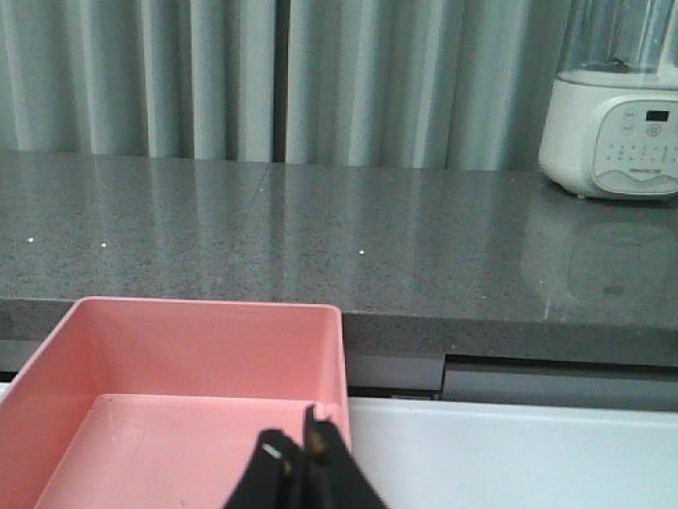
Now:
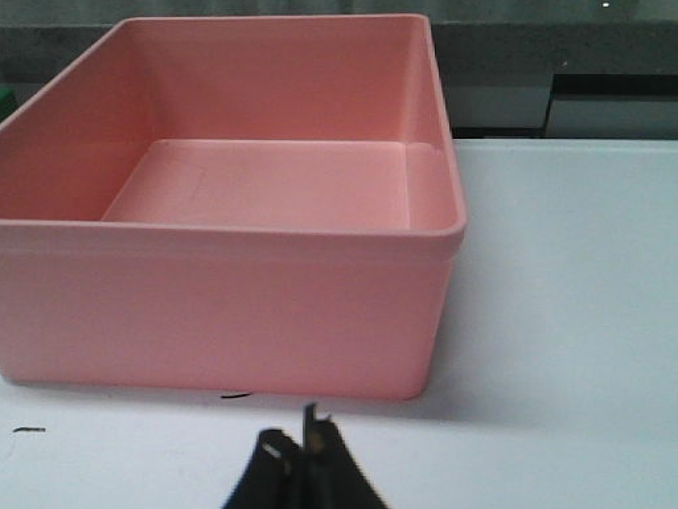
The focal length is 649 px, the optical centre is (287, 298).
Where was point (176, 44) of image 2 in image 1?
[125, 320]
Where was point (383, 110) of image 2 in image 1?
[305, 377]
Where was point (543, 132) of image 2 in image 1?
[441, 394]
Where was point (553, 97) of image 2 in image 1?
[446, 368]
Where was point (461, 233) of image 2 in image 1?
out of view
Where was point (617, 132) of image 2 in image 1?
[501, 398]
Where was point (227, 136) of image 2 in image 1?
[166, 393]
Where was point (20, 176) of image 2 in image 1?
out of view
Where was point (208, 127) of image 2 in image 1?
[149, 385]
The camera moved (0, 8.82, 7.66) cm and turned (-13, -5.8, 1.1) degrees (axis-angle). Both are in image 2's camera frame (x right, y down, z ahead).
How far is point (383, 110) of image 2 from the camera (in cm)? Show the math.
Same point in image 1: (305, 377)
Lens distortion: small
With the camera's turn undone = (305, 377) rotated by (13, 5.8, -1.1) degrees = (371, 228)
Disparity in y = 228 - 110 = 118 px
Pixels from centre = 228 - 298 = -70 px
Depth = (focal length * move down - pixels from centre * move ahead) / disparity = (649 * 8.82 - (-70) * 7.66) / 118 = (5724.18 - (-536.2)) / 118 = 6260.38 / 118 = 53.1 cm
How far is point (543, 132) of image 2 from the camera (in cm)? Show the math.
Same point in image 1: (441, 394)
Lens distortion: small
With the camera's turn undone = (441, 394) rotated by (13, 5.8, -1.1) degrees = (512, 243)
Disparity in y = 243 - 132 = 111 px
Pixels from centre = 243 - 298 = -55 px
Depth = (focal length * move down - pixels from centre * move ahead) / disparity = (649 * 8.82 - (-55) * 7.66) / 111 = (5724.18 - (-421.3)) / 111 = 6145.48 / 111 = 55.4 cm
